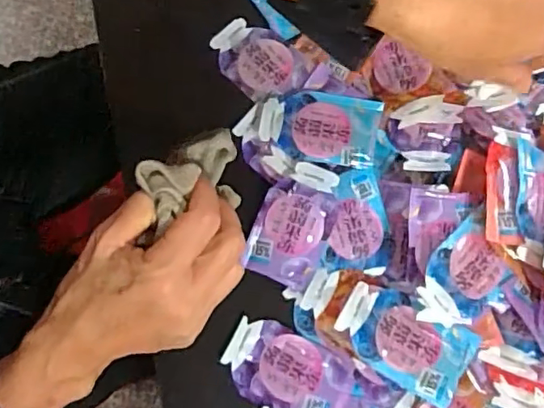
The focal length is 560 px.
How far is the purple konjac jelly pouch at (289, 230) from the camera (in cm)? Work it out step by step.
Edges: (305, 186), (274, 280)
Actual size ~ 6.4 cm
Size in pixels = sqrt((305 - 274)**2 + (280 - 186)**2) = 99 px
Distance = focal length * actual size / size in pixels = 560 * 6.4 / 99 = 36.2 cm
